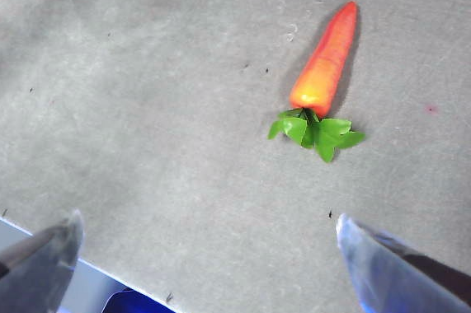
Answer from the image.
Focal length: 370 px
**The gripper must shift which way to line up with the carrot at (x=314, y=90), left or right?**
right

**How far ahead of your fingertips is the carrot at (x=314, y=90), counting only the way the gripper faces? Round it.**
22 cm

